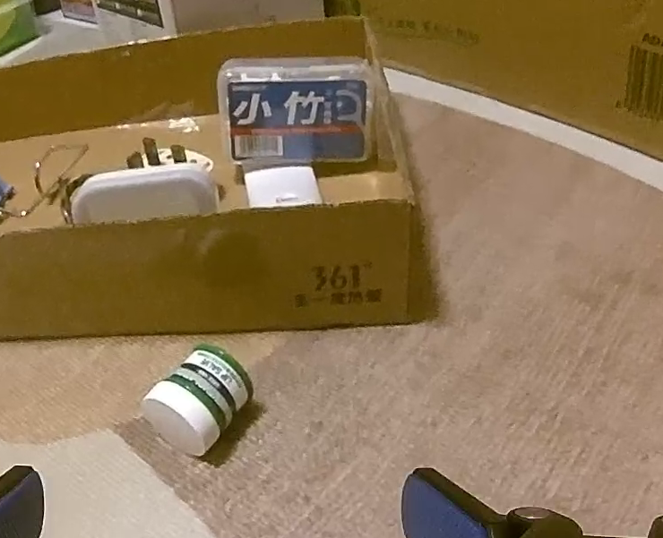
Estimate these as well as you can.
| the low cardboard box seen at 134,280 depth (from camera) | 26.8 cm. |
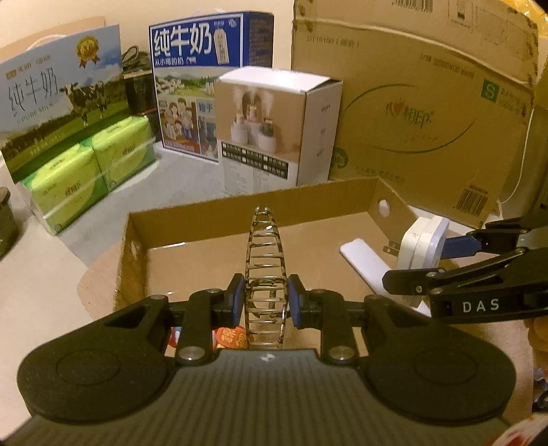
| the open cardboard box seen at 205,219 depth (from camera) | 29.5 cm. |
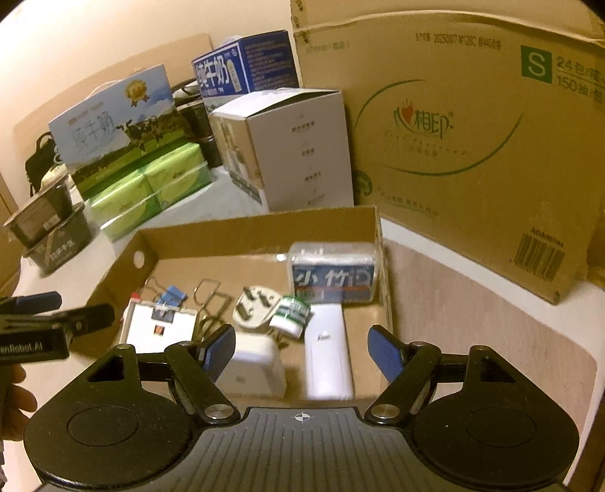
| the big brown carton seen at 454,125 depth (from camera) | 22.1 cm. |
